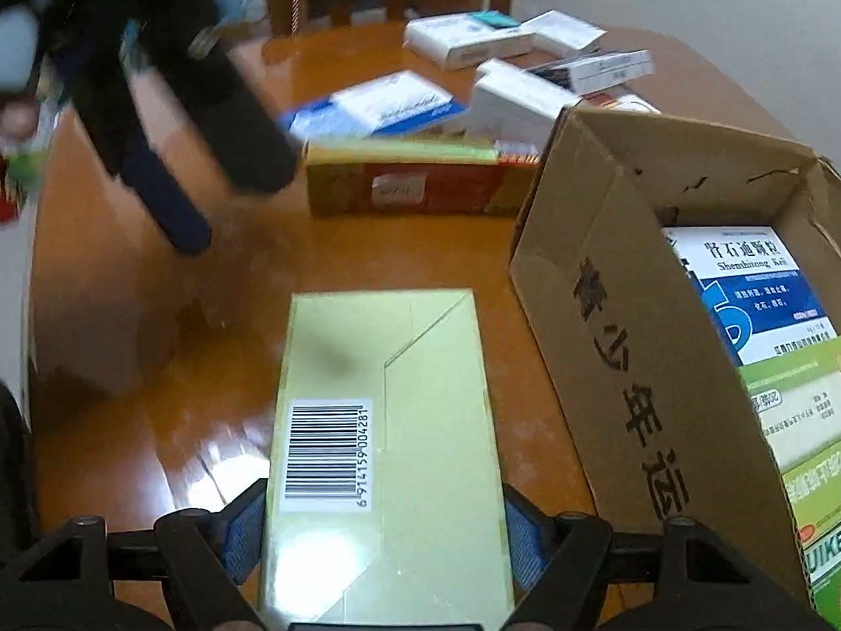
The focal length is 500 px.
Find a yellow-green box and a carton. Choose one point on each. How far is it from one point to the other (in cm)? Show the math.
Yellow-green box: at (386, 425), depth: about 12.5 cm
Carton: at (622, 319), depth: about 16.6 cm
Offset across the image: about 9.3 cm
Depth offset = 16.6 - 12.5 = 4.1 cm
Straight-line distance = sqrt(offset across the image^2 + depth offset^2) = sqrt(9.3^2 + 4.1^2) = 10.2 cm
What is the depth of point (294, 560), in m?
0.106
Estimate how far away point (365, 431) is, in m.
0.124
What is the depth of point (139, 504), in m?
0.192
